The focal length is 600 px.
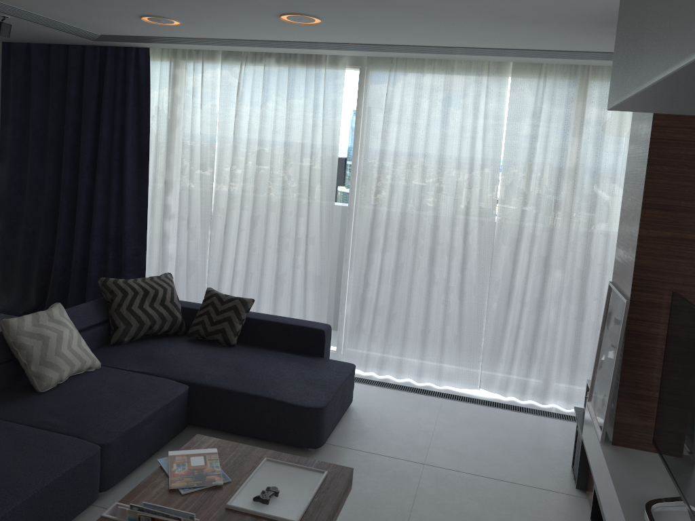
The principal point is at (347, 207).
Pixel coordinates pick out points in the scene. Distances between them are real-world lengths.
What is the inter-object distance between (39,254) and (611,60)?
512 centimetres

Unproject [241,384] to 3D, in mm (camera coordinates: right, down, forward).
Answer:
(-654, 1097, 3693)

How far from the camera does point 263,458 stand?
9.13 ft

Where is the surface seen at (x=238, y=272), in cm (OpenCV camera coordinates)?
(-95, 57, 522)

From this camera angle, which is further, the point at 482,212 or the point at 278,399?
the point at 482,212

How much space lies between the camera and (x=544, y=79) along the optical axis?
4.38 meters

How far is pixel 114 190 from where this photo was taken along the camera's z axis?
17.7ft

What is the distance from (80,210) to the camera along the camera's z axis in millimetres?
5441

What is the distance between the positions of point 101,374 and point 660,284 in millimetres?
3141

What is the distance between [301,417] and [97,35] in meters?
3.34

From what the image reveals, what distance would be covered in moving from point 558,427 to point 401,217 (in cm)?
187

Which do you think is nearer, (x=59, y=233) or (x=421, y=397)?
(x=421, y=397)

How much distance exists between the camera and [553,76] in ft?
14.5

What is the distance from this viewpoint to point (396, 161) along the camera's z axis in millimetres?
4733

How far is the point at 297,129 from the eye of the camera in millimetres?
5027

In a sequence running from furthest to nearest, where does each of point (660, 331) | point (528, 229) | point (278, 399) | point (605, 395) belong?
point (528, 229)
point (278, 399)
point (605, 395)
point (660, 331)

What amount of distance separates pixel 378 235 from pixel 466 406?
145 cm

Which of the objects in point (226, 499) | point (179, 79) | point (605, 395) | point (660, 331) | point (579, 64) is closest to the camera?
point (226, 499)

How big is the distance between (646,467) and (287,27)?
3105 mm

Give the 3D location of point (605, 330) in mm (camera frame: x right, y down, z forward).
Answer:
(1382, 664, 3217)

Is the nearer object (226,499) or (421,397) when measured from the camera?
(226,499)

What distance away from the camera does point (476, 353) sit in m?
4.67

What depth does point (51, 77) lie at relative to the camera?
5449 mm
